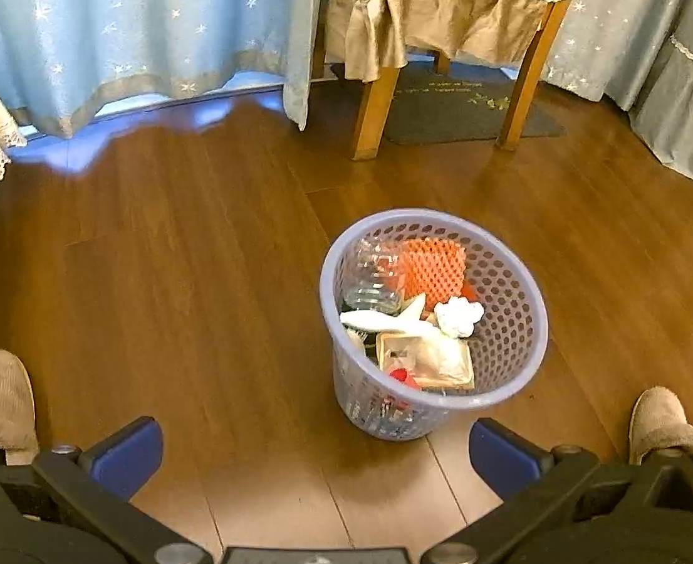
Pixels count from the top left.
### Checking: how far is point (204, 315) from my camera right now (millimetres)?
644mm

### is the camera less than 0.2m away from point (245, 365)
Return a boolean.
False

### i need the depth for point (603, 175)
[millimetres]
1089mm

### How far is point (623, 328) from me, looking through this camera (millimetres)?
773mm

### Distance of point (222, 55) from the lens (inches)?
35.8in

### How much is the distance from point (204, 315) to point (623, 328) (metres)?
0.737m

